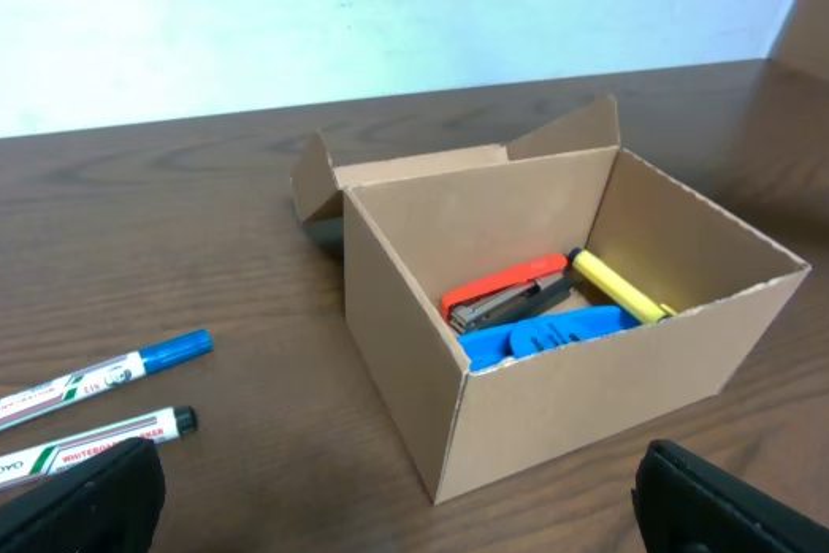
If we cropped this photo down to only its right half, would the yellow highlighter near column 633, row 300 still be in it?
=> Yes
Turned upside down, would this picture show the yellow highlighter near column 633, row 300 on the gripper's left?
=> Yes
